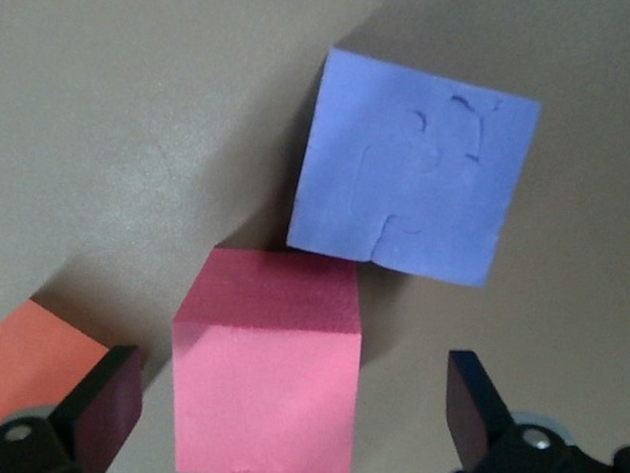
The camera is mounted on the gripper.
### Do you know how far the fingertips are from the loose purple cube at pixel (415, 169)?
76 millimetres

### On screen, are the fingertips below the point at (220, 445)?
no

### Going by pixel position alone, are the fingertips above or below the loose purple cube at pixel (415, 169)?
below

